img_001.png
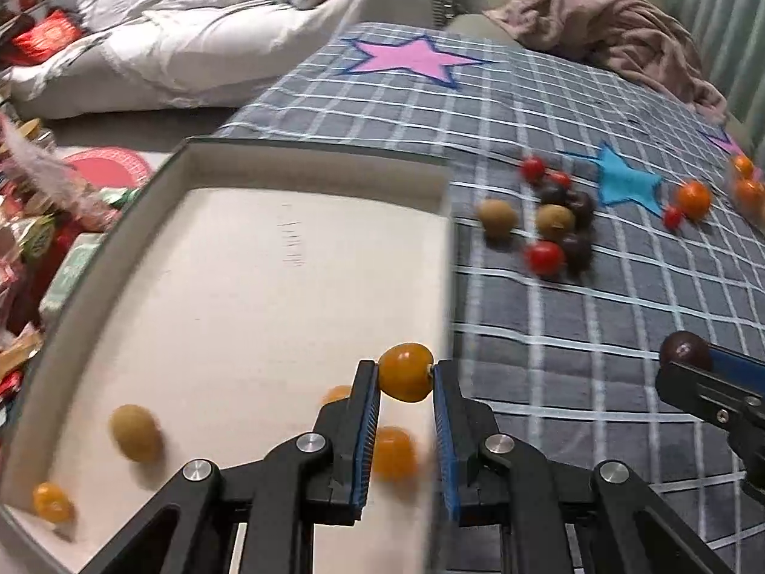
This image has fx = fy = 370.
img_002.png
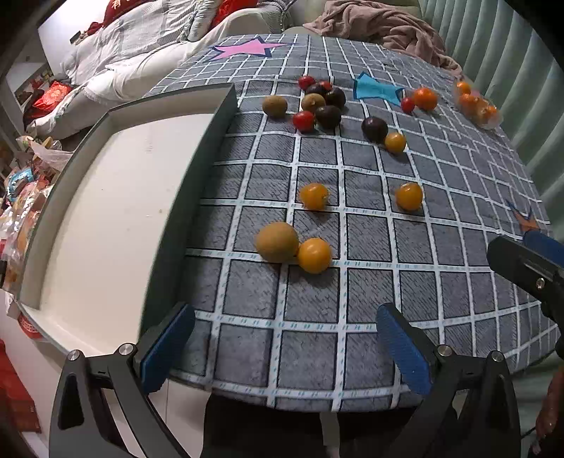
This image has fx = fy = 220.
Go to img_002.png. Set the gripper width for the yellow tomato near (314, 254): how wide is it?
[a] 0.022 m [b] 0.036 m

[a]

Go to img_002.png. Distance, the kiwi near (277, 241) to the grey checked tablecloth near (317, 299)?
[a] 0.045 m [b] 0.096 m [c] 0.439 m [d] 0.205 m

[a]

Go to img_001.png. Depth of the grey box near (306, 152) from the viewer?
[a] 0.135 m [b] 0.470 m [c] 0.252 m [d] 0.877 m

[c]

